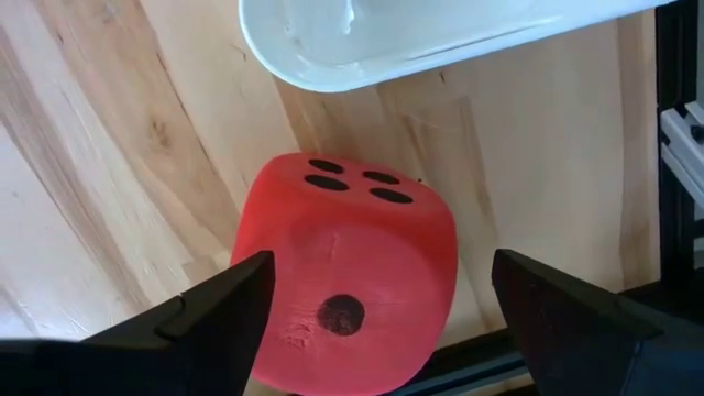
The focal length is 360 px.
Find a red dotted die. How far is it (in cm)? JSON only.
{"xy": [347, 287], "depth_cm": 11.3}
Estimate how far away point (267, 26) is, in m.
0.101
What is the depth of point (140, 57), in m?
0.164
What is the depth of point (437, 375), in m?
0.230
